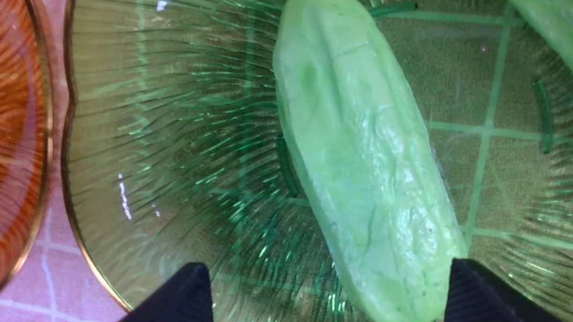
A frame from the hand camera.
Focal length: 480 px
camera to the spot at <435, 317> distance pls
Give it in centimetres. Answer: 16.0 centimetres
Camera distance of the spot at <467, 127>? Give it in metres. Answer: 0.182 metres
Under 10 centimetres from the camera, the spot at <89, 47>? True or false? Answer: false
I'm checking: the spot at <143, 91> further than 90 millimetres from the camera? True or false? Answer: true
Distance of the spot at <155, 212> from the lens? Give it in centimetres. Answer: 20.2 centimetres
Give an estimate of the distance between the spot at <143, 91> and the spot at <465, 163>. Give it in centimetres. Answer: 13.1 centimetres
